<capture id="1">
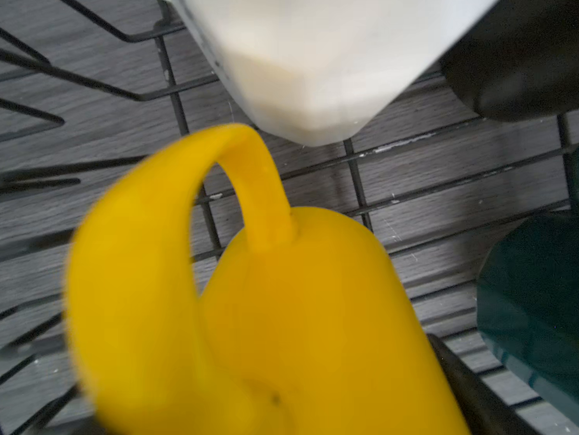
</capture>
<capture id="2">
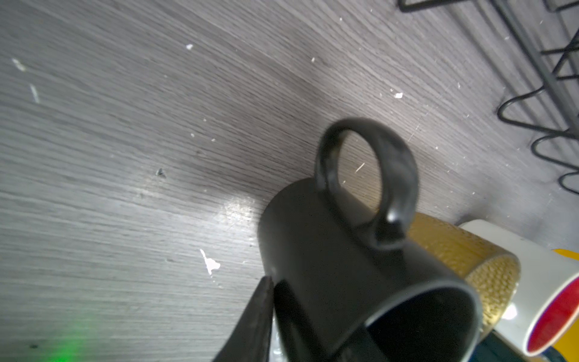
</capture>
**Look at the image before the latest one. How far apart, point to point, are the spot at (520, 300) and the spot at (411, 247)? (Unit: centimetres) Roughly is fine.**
around 5 cm

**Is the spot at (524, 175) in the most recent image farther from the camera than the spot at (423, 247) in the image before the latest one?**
yes

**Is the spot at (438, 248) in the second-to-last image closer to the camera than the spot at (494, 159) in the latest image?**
yes

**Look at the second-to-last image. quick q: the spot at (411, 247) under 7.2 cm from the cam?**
no

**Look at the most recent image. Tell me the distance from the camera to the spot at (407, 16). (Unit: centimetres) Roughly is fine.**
around 13 cm

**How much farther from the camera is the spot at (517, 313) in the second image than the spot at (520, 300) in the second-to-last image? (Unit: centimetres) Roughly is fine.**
4 cm

